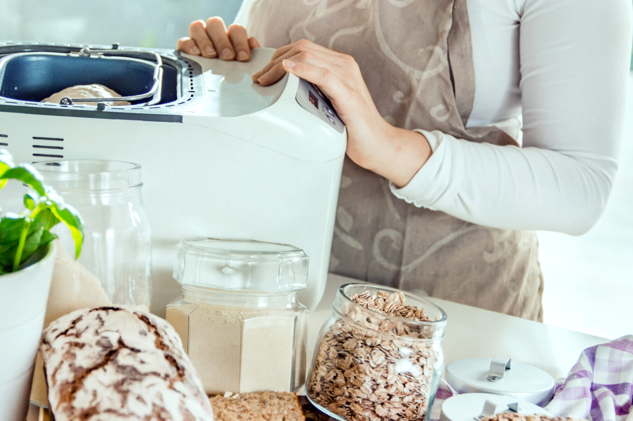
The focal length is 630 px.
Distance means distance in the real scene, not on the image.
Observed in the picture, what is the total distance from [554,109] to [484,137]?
0.47 feet

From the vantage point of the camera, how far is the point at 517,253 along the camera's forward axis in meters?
1.09

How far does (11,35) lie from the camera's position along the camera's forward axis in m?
2.29

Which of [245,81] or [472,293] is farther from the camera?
[472,293]

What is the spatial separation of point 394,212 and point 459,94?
22 cm

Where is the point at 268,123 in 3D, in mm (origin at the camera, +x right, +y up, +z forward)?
(-52, 93, 662)

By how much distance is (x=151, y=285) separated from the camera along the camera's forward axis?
2.20 feet

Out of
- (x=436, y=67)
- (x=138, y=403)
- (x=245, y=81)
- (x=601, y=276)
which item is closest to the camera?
(x=138, y=403)

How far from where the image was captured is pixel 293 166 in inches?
27.2

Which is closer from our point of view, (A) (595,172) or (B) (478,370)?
(B) (478,370)

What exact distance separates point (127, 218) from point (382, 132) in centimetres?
38

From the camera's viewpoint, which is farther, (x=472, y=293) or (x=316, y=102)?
(x=472, y=293)

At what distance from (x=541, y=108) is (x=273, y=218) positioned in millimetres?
453

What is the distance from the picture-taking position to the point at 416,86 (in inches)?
38.8

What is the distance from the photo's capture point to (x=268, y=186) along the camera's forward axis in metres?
0.69

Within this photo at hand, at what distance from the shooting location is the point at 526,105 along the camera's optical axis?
949mm

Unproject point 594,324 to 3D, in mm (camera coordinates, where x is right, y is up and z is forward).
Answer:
(1080, -442, 2512)

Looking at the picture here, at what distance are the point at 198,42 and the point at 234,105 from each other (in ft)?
0.96

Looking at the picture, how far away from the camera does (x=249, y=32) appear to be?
3.92 ft

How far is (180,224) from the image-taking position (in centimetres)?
70

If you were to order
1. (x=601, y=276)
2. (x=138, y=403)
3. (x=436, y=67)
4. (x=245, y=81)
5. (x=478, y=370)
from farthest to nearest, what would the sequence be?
1. (x=601, y=276)
2. (x=436, y=67)
3. (x=245, y=81)
4. (x=478, y=370)
5. (x=138, y=403)

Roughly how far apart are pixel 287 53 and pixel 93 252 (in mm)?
377

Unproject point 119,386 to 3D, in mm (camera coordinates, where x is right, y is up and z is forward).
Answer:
(-127, -114, 399)
